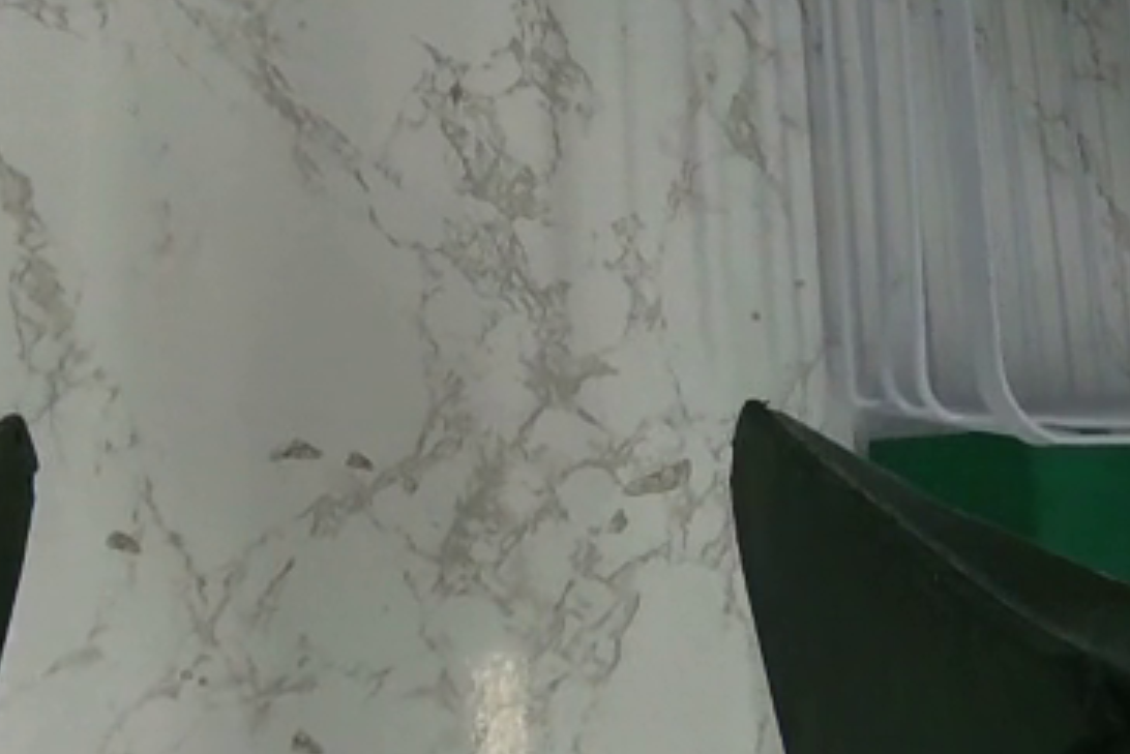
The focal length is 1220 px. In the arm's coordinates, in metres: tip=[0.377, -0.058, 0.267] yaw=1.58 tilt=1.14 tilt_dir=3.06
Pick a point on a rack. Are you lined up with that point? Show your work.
Rack: pixel (1094, 166)
Spot straight below the gripper: (228, 538)
Error right in the image ≈ 0.342 m
Error up in the image ≈ 0.148 m
Image right, in the arm's axes = (cos(yaw), sin(yaw)) = (cos(1.58), sin(1.58)) = (-0.009, 1.000)
Image up, in the arm's axes = (-sin(yaw), cos(yaw)) = (-1.000, -0.009)
Move = error right * image right + error up * image up = 0.342 * (-0.009, 1.000) + 0.148 * (-1.000, -0.009) = (-0.151, 0.341) m
Goal = tip + move = (0.377, -0.058) + (-0.151, 0.341) = (0.226, 0.283) m
Length of the move = sqrt((-0.151)^2 + 0.341^2) = 0.373 m
Lined up (within 0.02 m)? 0.373 >= 0.02, so no
